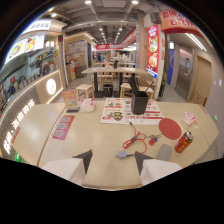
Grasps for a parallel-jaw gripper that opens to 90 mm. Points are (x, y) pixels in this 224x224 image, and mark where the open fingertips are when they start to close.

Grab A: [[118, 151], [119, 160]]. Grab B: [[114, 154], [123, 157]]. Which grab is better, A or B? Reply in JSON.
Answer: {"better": "A", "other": "finger_hits_object"}

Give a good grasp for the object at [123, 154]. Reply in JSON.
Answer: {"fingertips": [[121, 148], [122, 163]]}

